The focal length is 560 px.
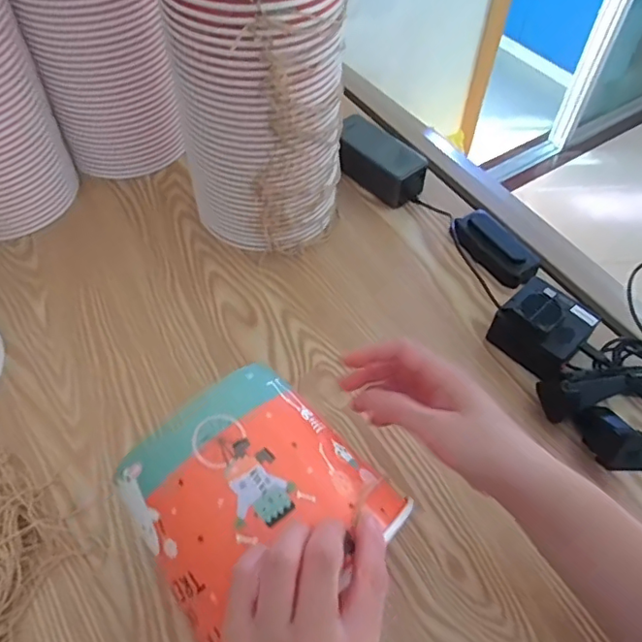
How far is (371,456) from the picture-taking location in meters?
0.496

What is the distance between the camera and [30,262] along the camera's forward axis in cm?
61.8

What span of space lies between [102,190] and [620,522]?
0.641 m

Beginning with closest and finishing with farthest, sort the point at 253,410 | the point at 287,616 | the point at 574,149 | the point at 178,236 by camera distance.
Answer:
1. the point at 287,616
2. the point at 253,410
3. the point at 178,236
4. the point at 574,149

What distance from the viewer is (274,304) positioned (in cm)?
59.7

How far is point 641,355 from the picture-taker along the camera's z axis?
0.540m

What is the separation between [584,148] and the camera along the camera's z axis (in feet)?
6.844

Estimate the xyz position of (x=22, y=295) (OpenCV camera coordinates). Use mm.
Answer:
(-315, -27, 590)

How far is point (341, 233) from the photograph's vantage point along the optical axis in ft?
2.148

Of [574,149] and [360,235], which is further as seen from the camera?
[574,149]

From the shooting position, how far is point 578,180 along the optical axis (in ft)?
6.370

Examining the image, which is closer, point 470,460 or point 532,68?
point 470,460

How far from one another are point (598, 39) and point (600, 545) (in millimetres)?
2030

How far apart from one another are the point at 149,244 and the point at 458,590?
18.54 inches

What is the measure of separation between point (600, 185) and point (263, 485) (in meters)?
2.070

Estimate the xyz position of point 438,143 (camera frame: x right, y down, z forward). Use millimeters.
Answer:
(171, -258, 810)

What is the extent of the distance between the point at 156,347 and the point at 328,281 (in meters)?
0.195

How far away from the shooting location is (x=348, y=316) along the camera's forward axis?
58.9cm

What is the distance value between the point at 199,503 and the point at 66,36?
0.528 meters

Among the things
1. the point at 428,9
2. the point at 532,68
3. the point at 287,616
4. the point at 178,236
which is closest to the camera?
the point at 287,616

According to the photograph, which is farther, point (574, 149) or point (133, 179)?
point (574, 149)

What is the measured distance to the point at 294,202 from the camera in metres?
0.582

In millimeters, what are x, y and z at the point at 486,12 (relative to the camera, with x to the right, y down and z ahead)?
(376, -703, 1274)
